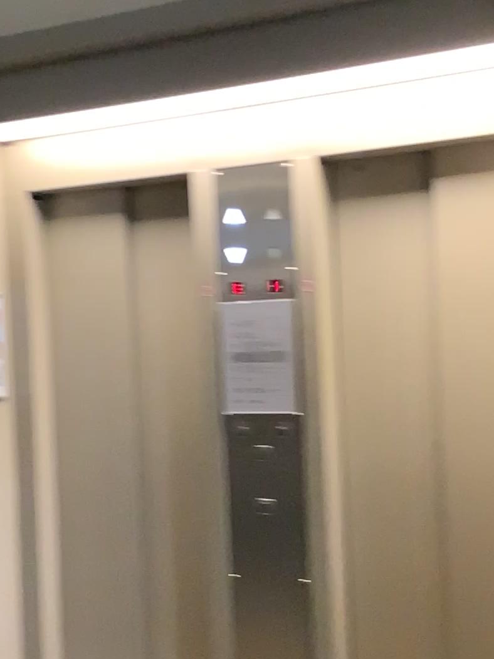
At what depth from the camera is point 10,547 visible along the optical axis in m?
4.16

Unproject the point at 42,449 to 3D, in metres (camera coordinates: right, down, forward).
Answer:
(-0.87, 0.51, 4.27)

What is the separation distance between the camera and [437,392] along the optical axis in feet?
11.9

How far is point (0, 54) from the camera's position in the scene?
374cm

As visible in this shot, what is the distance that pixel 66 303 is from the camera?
4268 millimetres

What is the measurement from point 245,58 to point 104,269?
1.18 m

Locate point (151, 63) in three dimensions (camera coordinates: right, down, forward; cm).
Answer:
(-34, -95, 357)

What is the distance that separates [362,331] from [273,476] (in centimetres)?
63

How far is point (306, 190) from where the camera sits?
12.1 ft

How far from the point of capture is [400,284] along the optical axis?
3.69 m

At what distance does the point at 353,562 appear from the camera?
372 centimetres

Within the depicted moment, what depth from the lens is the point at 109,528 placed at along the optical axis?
4.19m

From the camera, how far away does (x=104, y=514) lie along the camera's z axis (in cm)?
419

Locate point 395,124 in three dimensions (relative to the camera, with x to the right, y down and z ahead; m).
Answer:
(0.52, -0.72, 3.53)
